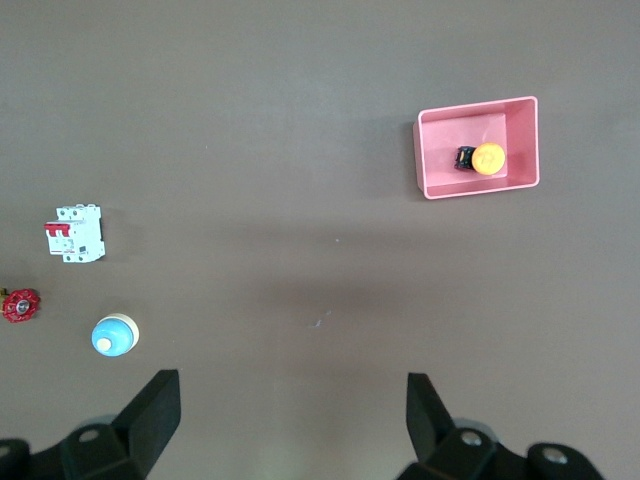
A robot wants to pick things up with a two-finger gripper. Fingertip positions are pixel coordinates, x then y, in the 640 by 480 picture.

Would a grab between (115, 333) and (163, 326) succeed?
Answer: No

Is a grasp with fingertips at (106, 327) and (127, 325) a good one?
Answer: No

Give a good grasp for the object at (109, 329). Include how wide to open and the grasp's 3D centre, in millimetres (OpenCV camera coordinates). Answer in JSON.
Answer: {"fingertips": [[100, 313], [136, 351]], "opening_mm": 81, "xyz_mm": [-316, 141, 595]}

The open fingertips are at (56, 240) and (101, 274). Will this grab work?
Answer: No

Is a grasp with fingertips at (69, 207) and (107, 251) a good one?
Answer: No

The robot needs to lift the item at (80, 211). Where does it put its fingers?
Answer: [[68, 203], [81, 265]]

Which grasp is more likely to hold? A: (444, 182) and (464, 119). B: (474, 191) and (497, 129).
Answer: B

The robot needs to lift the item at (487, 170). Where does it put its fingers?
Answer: [[478, 181], [480, 136]]

